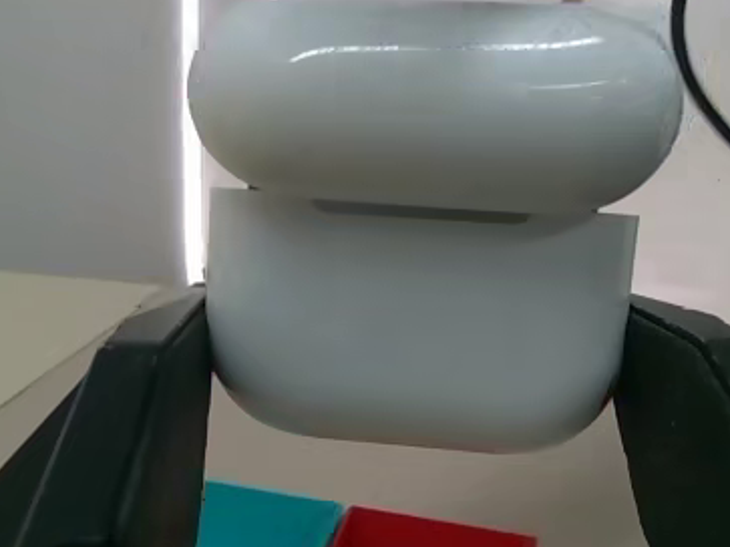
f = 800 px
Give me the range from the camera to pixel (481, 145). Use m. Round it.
0.08m

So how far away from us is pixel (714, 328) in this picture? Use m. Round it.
0.08m

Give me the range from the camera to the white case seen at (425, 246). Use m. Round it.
0.09m

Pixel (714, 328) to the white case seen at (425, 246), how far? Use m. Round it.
0.03m

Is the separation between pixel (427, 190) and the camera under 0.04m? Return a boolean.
false

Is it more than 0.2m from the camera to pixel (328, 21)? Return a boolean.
false

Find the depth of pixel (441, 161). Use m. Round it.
0.08m

